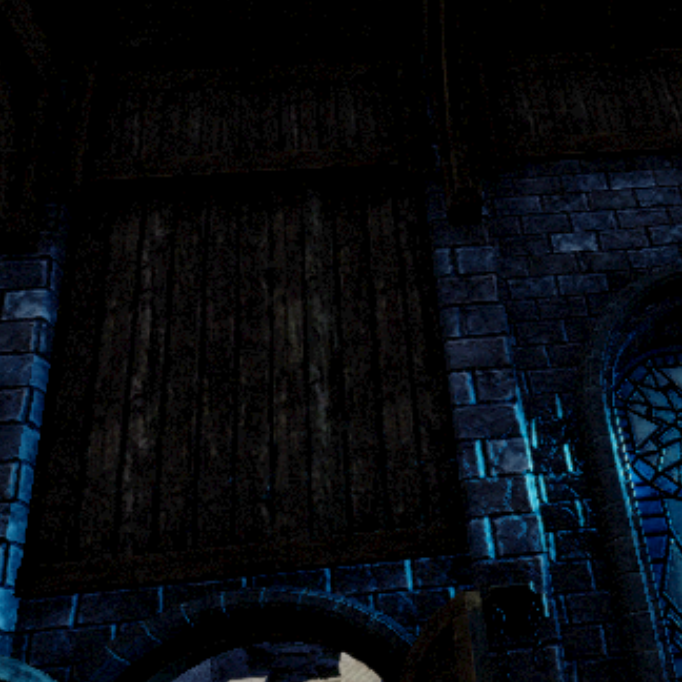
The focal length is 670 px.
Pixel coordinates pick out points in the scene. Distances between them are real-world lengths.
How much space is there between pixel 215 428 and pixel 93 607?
4.00 feet

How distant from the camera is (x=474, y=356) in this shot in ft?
14.1

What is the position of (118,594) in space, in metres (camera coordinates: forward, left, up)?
(3.96, 1.24, -1.47)

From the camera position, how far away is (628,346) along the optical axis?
460 centimetres

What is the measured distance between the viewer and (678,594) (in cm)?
380

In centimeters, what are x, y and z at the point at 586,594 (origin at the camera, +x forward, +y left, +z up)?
(352, -139, -144)

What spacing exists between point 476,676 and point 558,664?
2.46ft

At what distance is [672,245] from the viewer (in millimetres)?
4650

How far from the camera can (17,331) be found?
475cm

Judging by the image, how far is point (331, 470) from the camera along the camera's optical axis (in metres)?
4.16

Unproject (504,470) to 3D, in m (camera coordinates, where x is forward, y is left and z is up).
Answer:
(3.88, -0.99, -0.78)

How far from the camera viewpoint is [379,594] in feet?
12.4

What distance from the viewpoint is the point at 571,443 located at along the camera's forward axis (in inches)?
157

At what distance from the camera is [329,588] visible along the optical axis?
382cm
